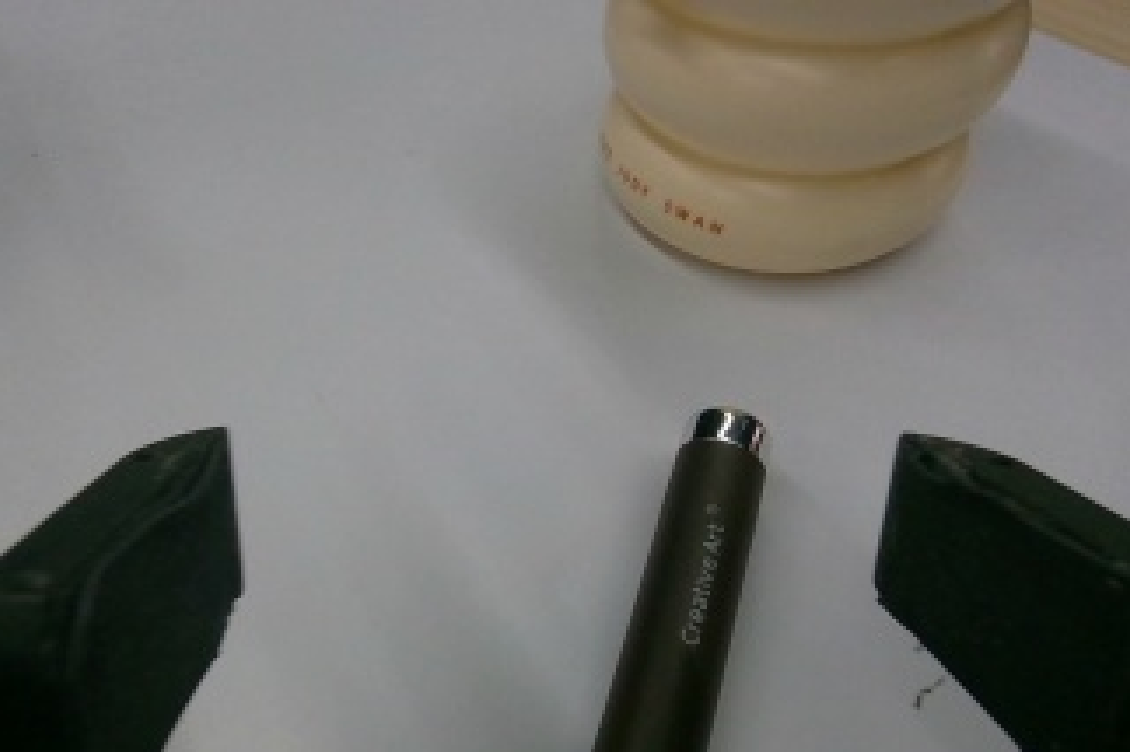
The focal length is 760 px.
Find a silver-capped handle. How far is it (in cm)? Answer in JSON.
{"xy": [680, 631], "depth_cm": 13.6}
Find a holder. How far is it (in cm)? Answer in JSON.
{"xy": [802, 141], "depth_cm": 17.3}
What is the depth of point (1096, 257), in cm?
20.8
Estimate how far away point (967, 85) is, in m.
0.168
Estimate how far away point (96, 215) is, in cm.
25.8
